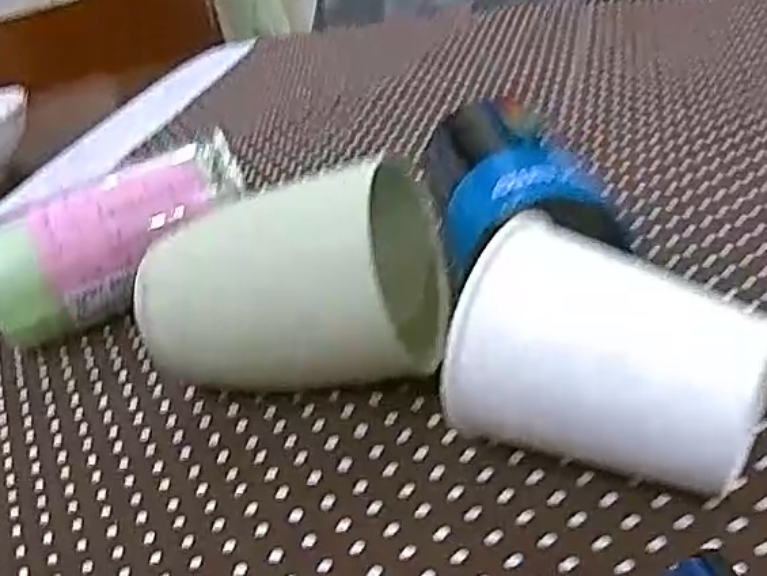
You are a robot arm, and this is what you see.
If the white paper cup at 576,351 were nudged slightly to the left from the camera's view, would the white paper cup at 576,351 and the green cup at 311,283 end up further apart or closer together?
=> closer together
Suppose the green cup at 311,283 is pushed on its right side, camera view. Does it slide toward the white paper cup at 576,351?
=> no
